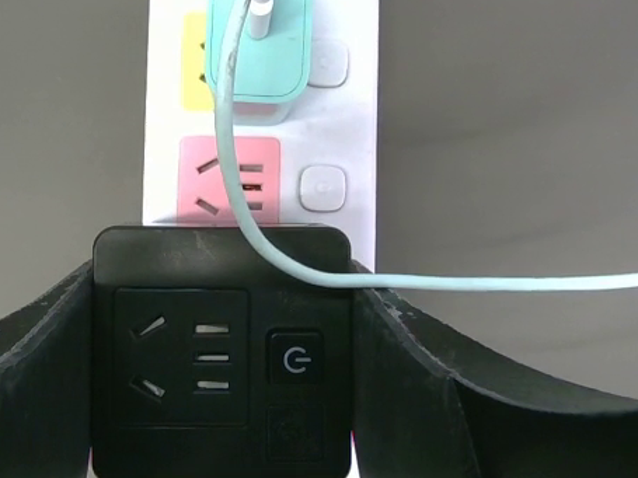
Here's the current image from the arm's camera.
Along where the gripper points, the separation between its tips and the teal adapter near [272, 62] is 1.5 inches.
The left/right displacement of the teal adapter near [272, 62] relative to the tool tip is 0.5 inches right.
